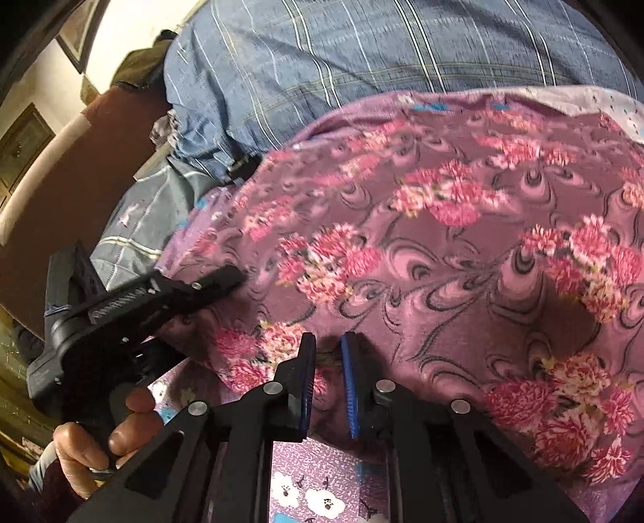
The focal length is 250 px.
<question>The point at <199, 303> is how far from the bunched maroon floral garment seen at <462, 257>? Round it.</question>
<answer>around 16 centimetres</answer>
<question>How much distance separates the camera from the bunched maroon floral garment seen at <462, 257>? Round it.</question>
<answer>around 11 centimetres</answer>
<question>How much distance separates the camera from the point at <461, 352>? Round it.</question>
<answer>around 9 centimetres</answer>
